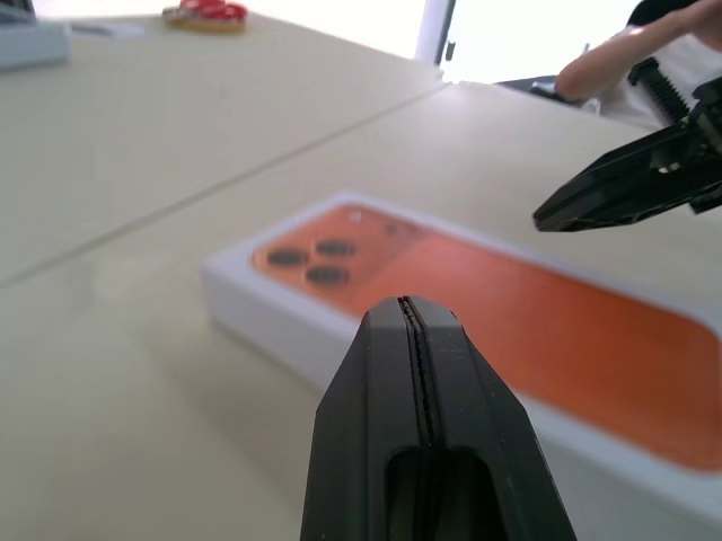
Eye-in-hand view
is the camera less than 30 cm away from the surface at (640, 150)
Yes or no?
=> yes
camera to the surface at (191, 396) distance pls
Answer in a sentence.
=> The range from the camera to the surface at (191, 396) is 15.1 cm.
How far away from the viewer does the surface at (562, 285) sit? Answer in a sentence.
=> The camera's distance to the surface at (562, 285) comes out to 17.7 cm.
Estimate how far the surface at (401, 333) lies from the surface at (621, 478) in the physical scene. Answer in a sentence.
=> The actual distance between the surface at (621, 478) and the surface at (401, 333) is close to 7.5 cm.
how far is it the surface at (640, 150) to the surface at (562, 285)
Answer in a sentence.
=> A string stretched from the surface at (640, 150) to the surface at (562, 285) would measure 7.3 cm.
What's the range from the camera to the surface at (621, 478)? Answer in a sentence.
=> From the lens, the surface at (621, 478) is about 10.7 cm away.
In this photo, does the surface at (401, 333) lie less than 5 cm from the point the shot was taken from? Yes or no?
=> no
